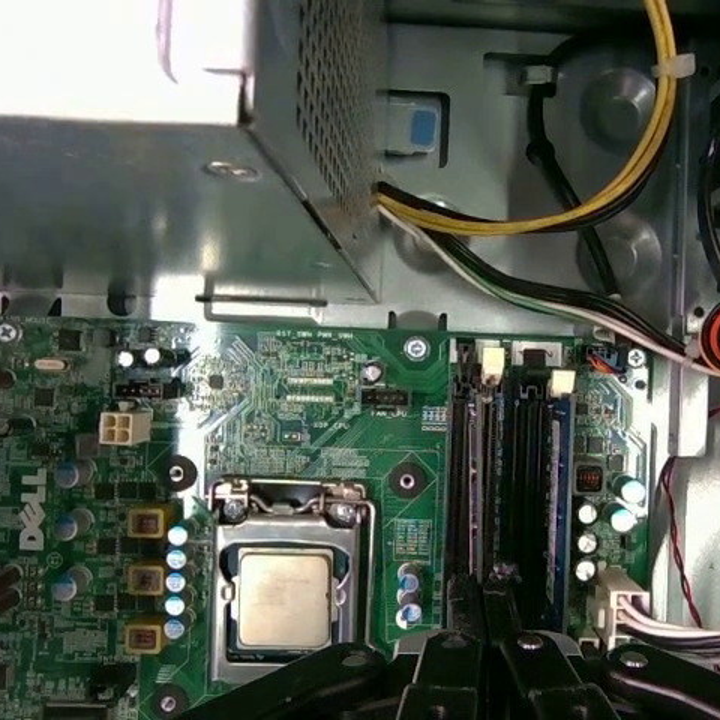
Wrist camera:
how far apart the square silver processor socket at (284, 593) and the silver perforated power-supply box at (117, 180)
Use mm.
roughly 150 mm
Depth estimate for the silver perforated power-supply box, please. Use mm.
roughly 73 mm
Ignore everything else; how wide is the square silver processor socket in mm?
roughly 30 mm
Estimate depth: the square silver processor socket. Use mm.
roughly 188 mm
